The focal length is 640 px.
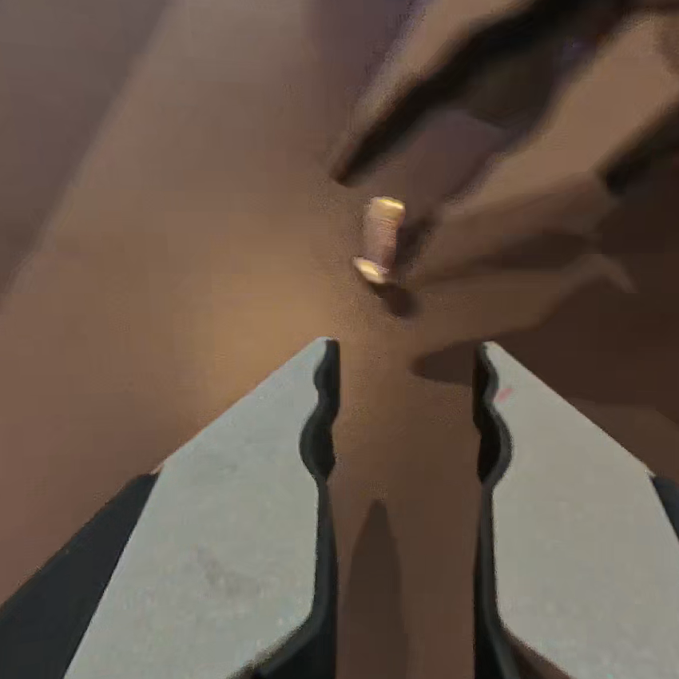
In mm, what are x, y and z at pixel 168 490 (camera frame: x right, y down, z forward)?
(-24, 22, 93)

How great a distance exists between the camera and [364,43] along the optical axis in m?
0.279

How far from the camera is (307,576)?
0.077m

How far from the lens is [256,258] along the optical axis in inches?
9.51

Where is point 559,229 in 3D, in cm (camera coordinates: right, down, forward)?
(8.4, -4.0, 24.0)

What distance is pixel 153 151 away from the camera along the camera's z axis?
0.262 meters

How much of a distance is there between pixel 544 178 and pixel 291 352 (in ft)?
0.336

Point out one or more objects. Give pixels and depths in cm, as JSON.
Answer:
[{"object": "bolt", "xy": [380, 245], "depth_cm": 21.8}]

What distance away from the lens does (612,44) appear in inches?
6.35

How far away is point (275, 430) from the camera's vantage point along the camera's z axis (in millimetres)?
104

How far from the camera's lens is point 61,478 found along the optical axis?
21.2 centimetres

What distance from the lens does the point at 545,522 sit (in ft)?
0.266
